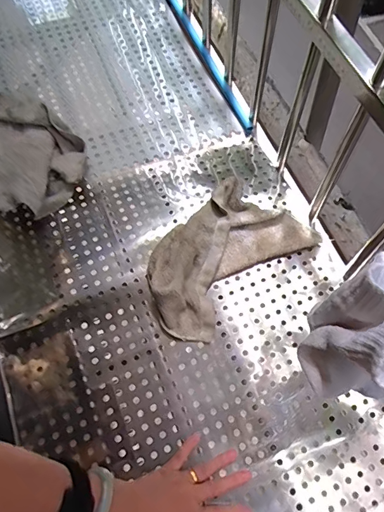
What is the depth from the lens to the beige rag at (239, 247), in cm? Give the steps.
Edges: (160, 327), (289, 211)
Physical span parallel to the image plane ≈ 26.7 cm
Span in pixels = sqrt((289 - 160)^2 + (327 - 211)^2) = 173 px
Focal length ≈ 400 px
Depth = focal length * physical span / span in pixels = 400 * 26.7 / 173 = 61.7 cm
